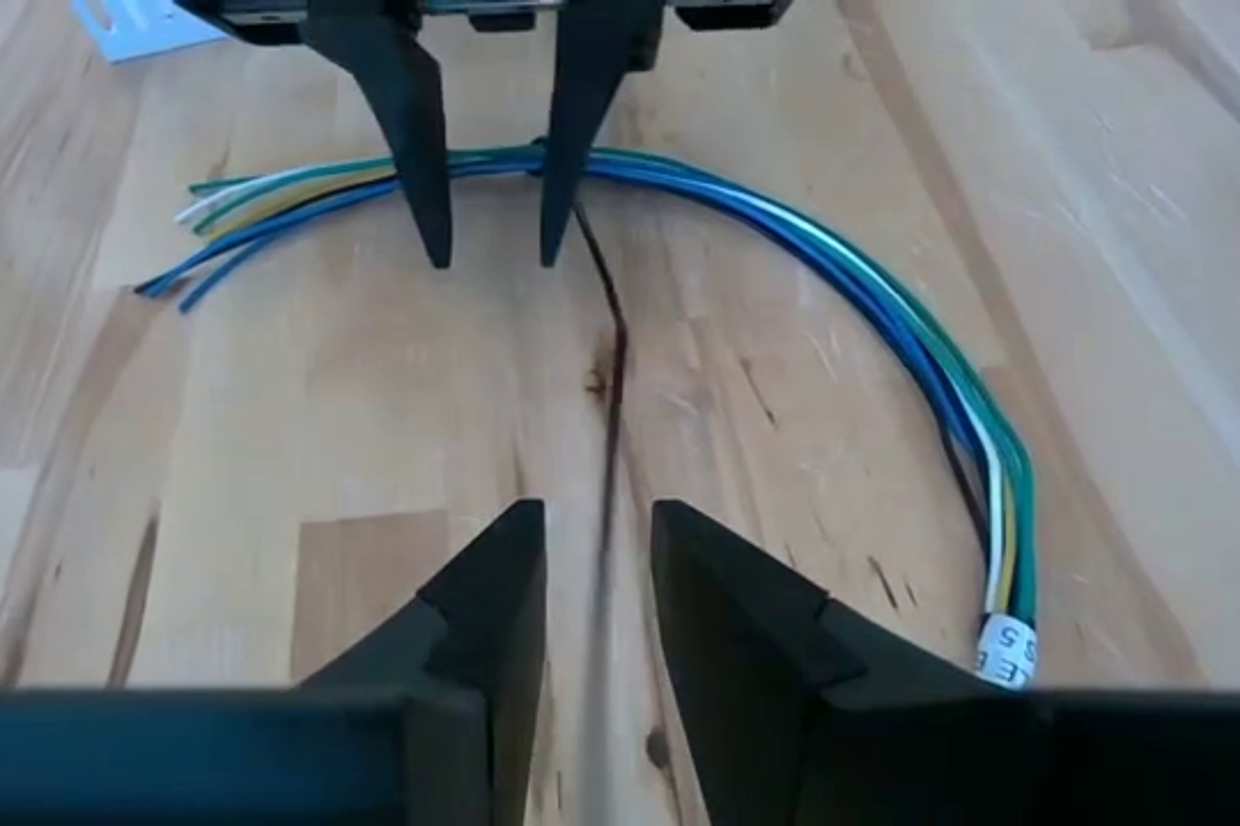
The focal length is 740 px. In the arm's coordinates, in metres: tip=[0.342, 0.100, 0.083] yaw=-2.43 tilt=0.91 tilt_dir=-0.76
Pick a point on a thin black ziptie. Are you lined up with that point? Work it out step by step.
Thin black ziptie: at (616, 377)
Where the gripper would land if it went straight down: (623, 675)
Error right in the picture: about 0.003 m
Error up in the picture: about 0.091 m
Picture right, in the arm's axes = (cos(yaw), sin(yaw)) = (cos(-2.43), sin(-2.43)) = (-0.757, -0.653)
Picture up, in the arm's axes = (-sin(yaw), cos(yaw)) = (0.653, -0.757)
Move = error right * picture right + error up * picture up = 0.003 * (-0.757, -0.653) + 0.091 * (0.653, -0.757) = (0.057, -0.071) m
Goal = tip + move = (0.342, 0.100) + (0.057, -0.071) = (0.399, 0.029) m
Length of the move = sqrt(0.057^2 + (-0.071)^2) = 0.091 m
Lined up (within 0.02 m)? 0.091 >= 0.02, so no
